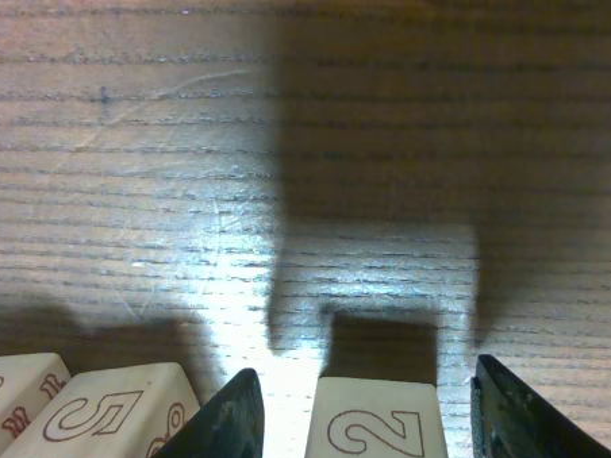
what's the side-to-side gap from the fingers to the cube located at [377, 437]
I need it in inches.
right: 0.2in
